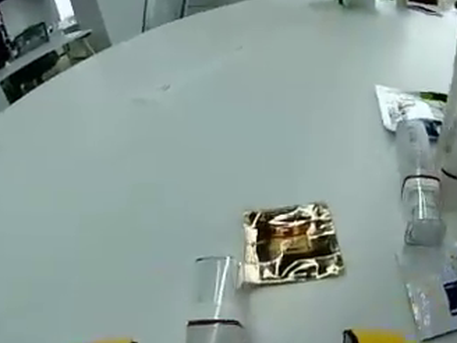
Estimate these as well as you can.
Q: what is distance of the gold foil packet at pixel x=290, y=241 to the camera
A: 19 centimetres.
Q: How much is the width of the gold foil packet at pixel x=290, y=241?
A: 6 centimetres.
